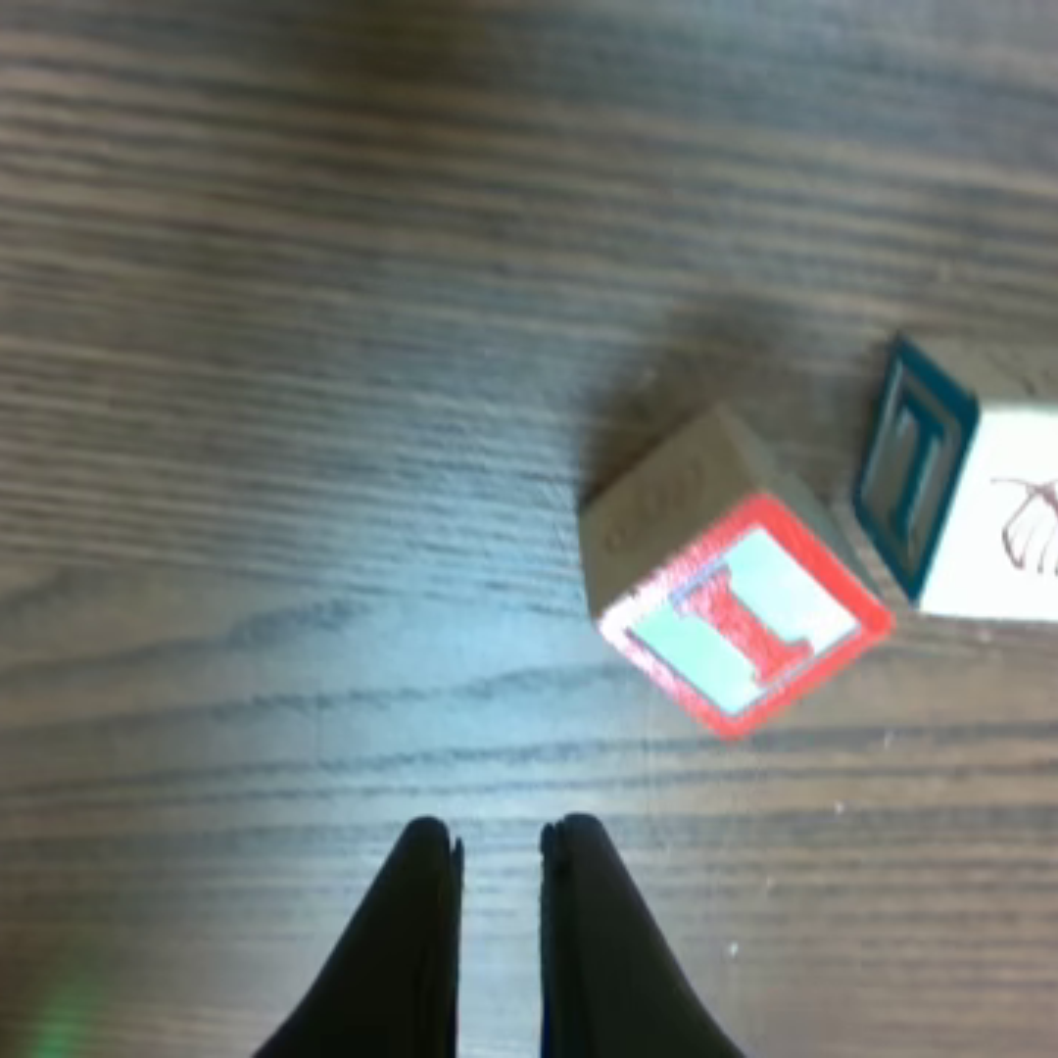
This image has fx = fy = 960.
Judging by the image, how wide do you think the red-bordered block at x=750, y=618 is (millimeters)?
about 29 mm
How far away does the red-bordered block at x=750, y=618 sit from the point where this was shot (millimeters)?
about 126 mm
